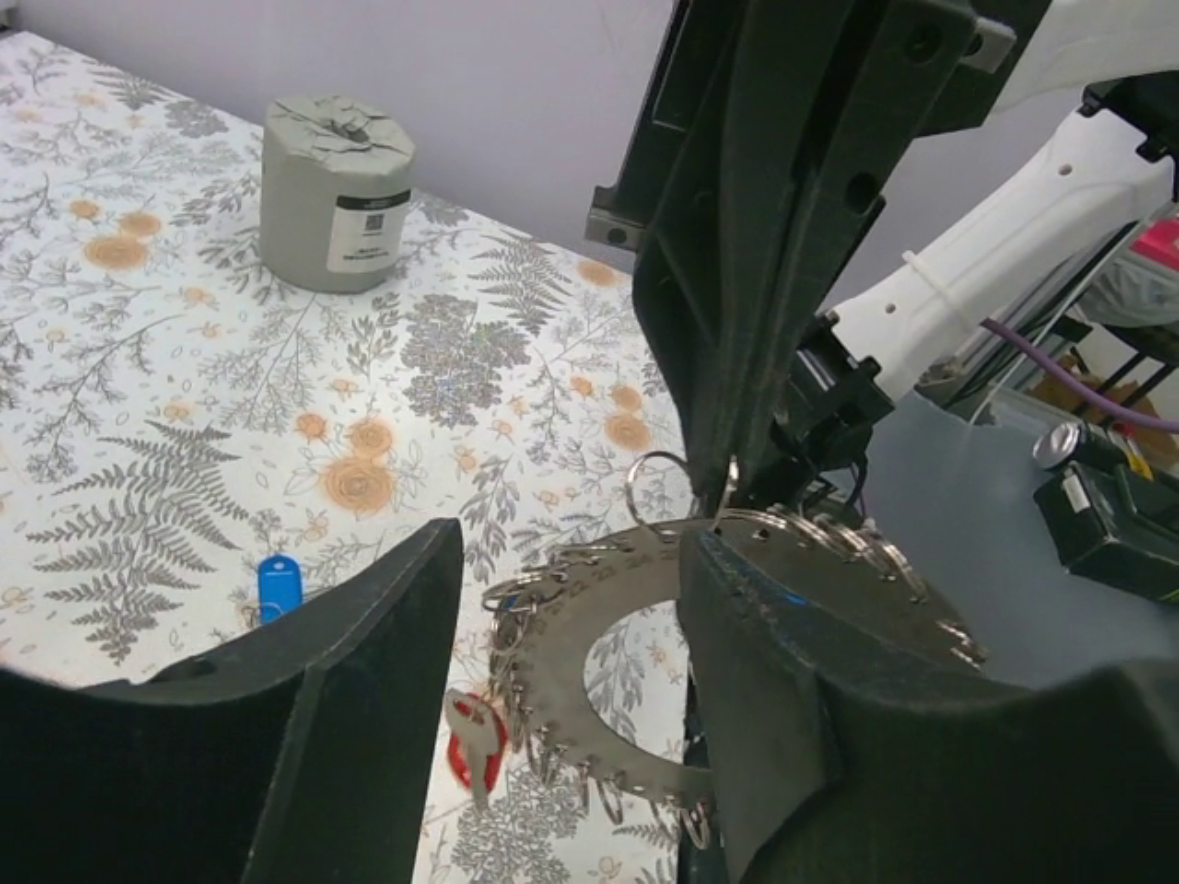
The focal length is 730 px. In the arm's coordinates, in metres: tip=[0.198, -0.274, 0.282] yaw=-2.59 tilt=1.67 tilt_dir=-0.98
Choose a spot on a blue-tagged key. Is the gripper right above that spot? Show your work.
Blue-tagged key: pixel (280, 581)
Spot straight below the gripper: (384, 881)
Offset right in the image ≈ -0.086 m
Offset up in the image ≈ 0.137 m
Image right, in the arm's axes = (cos(yaw), sin(yaw)) = (cos(-2.59), sin(-2.59)) = (-0.852, -0.524)
Image up, in the arm's axes = (-sin(yaw), cos(yaw)) = (0.524, -0.852)
Move = offset right × image right + offset up × image up = -0.086 × (-0.852, -0.524) + 0.137 × (0.524, -0.852) = (0.145, -0.072) m
Target = tip + move = (0.198, -0.274) + (0.145, -0.072) = (0.343, -0.346) m
Length of the move = √(0.145² + (-0.072)²) = 0.162 m
Lined up (within 0.02 m)? 0.162 ≥ 0.02, so no
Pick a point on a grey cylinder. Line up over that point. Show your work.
Grey cylinder: pixel (338, 161)
Spot straight below the gripper: (384, 881)
Offset right in the image ≈ -0.130 m
Offset up in the image ≈ 0.401 m
Image right, in the arm's axes = (cos(yaw), sin(yaw)) = (cos(-2.59), sin(-2.59)) = (-0.852, -0.524)
Image up, in the arm's axes = (-sin(yaw), cos(yaw)) = (0.524, -0.852)
Move = offset right × image right + offset up × image up = -0.130 × (-0.852, -0.524) + 0.401 × (0.524, -0.852) = (0.321, -0.274) m
Target = tip + move = (0.198, -0.274) + (0.321, -0.274) = (0.519, -0.548) m
Length of the move = √(0.321² + (-0.274)²) = 0.422 m
Lined up already (within 0.02 m)? 0.422 ≥ 0.02, so no
